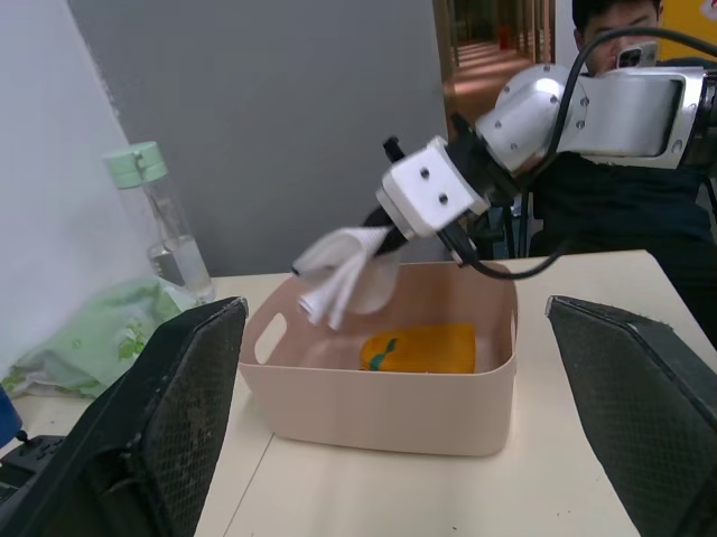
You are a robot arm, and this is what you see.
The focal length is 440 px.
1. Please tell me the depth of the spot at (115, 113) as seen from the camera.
Around 31.1 inches.
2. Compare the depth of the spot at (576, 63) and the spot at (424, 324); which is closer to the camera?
The spot at (576, 63), it seems.
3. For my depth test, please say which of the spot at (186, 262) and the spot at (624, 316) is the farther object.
The spot at (186, 262), it's more distant.
